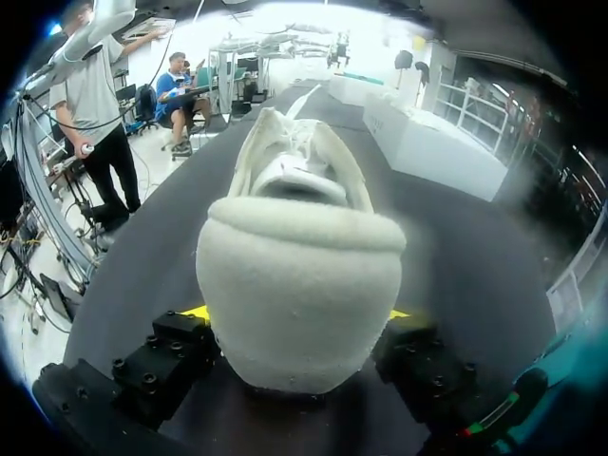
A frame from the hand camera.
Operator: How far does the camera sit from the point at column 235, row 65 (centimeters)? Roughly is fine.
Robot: Close to 156 centimeters.
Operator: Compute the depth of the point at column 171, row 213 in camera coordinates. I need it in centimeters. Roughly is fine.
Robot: Approximately 20 centimeters.
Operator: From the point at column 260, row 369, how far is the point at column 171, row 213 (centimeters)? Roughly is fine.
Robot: Around 21 centimeters.
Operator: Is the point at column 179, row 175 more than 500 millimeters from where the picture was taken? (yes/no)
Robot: No
